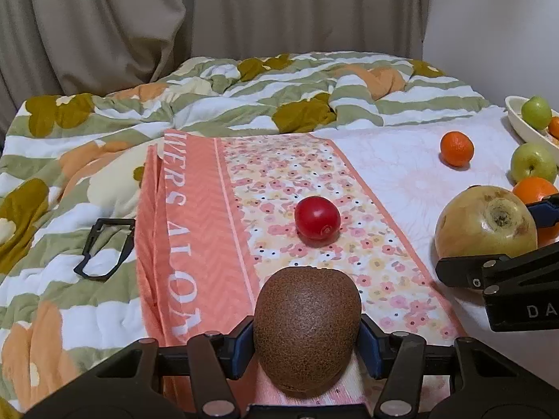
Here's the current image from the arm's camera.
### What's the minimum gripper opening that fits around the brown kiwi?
1.9 in

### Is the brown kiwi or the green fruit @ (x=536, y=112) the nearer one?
the brown kiwi

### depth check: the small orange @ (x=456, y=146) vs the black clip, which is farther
the black clip

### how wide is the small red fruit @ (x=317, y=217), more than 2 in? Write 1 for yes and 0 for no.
0

